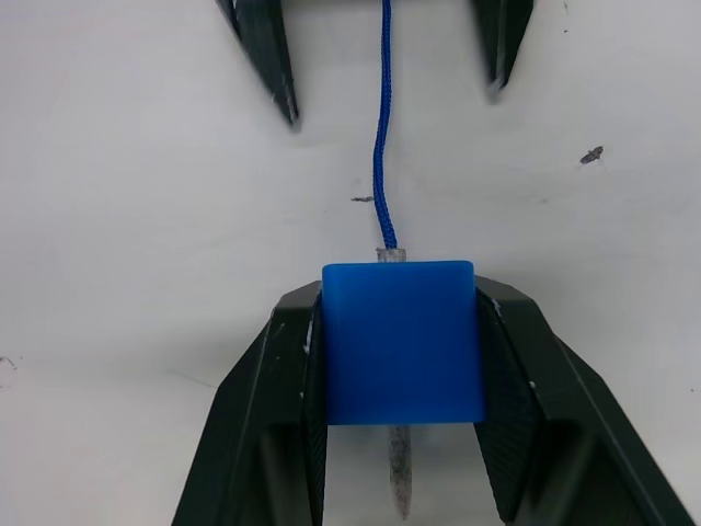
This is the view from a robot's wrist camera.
The width of the blue block near x=401, y=342 is 28mm.
